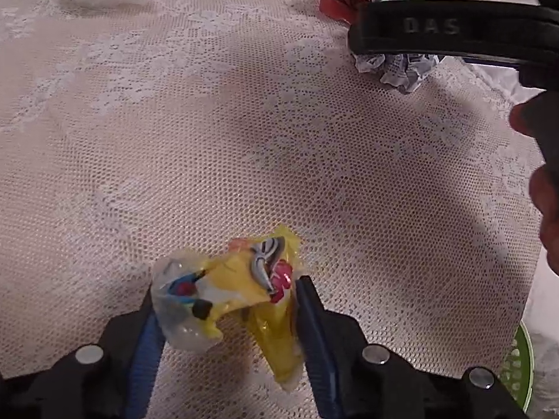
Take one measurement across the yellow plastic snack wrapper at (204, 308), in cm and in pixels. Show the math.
Physical size ≈ 4.2 cm
Endpoints: (154, 310), (293, 306)
Size in the image = √((293 − 154)² + (310 − 306)²) = 139 px
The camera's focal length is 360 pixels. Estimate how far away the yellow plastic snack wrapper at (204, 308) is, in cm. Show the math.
Distance from the camera = focal length × physical size / size in the image = 360 × 4.2 / 139 = 10.9 cm
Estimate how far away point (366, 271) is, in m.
0.16
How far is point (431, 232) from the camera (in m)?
0.17
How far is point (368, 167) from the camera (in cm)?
18.7
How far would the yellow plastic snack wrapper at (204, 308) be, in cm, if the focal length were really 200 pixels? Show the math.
Distance from the camera = focal length × physical size / size in the image = 200 × 4.2 / 139 = 6.0 cm
